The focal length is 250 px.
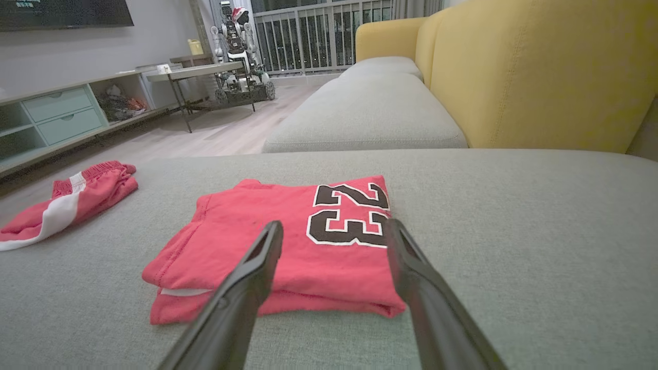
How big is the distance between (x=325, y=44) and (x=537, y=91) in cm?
387.3

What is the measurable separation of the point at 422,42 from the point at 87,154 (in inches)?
109.11

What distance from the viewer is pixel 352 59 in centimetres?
370.6

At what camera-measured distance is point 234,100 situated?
9.332ft

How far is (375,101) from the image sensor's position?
33.24 inches

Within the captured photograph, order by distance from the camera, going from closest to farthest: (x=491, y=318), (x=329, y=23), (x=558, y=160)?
1. (x=491, y=318)
2. (x=558, y=160)
3. (x=329, y=23)

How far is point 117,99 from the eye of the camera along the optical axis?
7.320 ft

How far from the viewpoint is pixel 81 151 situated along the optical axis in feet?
6.746

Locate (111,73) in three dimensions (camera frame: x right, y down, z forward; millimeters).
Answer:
(-2027, -1234, 2268)

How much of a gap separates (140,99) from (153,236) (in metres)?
2.725

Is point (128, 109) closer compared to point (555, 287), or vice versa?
point (555, 287)

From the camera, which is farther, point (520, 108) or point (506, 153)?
point (520, 108)

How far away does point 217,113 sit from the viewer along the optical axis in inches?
106.95

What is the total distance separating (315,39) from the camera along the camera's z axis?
3.682 meters

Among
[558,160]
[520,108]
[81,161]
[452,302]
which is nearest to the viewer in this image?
[452,302]

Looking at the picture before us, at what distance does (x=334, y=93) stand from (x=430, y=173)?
79.3 centimetres

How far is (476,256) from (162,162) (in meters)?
0.614

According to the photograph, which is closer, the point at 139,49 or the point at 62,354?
the point at 62,354

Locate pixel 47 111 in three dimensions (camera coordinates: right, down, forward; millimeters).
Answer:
(-1883, -628, 1587)

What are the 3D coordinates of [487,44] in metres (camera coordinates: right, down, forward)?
(0.370, -0.379, 0.580)

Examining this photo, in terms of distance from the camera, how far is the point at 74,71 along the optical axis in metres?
1.974

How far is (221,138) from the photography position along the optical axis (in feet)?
6.377

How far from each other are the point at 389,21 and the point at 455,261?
9.862ft
